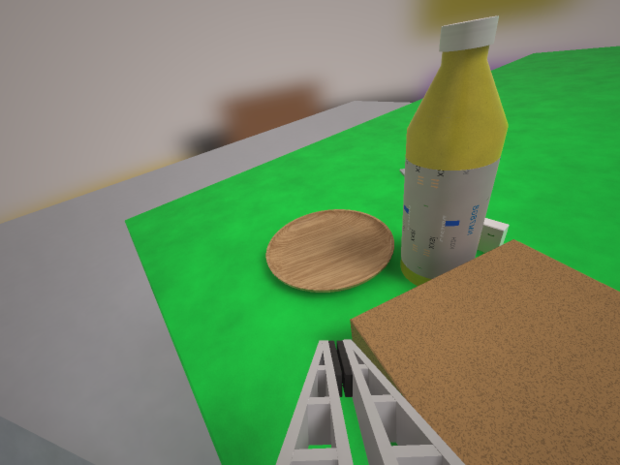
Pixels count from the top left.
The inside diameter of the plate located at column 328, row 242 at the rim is 143 mm.
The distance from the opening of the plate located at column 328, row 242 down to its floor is 11 mm.
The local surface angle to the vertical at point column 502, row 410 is 90 degrees.
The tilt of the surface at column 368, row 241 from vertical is 90 degrees.
